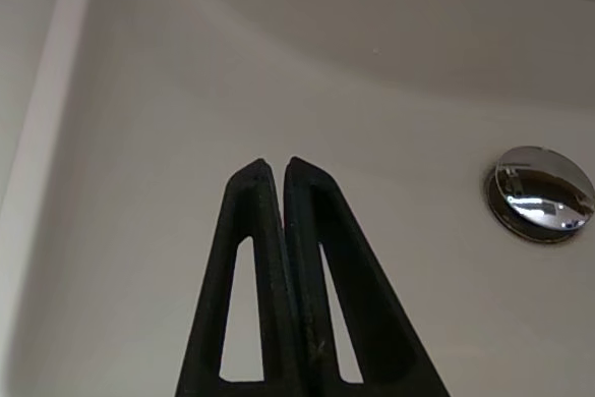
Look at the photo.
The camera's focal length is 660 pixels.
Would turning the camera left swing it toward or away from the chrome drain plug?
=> away from
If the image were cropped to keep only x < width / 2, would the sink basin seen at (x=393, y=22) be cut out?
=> yes
